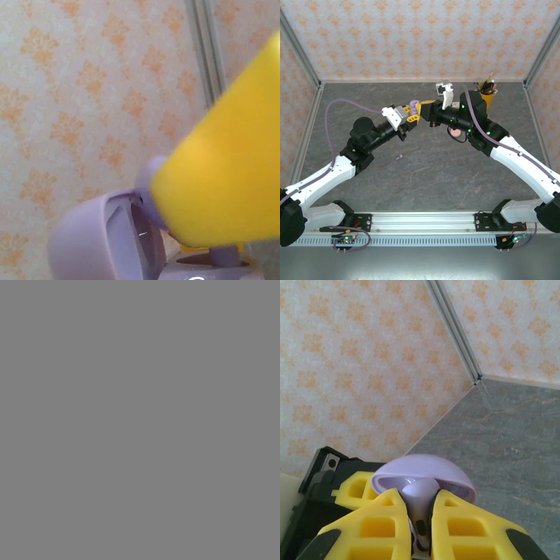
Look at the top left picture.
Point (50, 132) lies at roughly 0.62 m from the camera.
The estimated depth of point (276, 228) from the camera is 0.06 m.
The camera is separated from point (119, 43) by 0.70 m.
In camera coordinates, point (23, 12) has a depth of 0.59 m.
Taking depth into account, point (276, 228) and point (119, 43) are 0.67 m apart.
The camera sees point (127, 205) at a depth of 0.08 m.
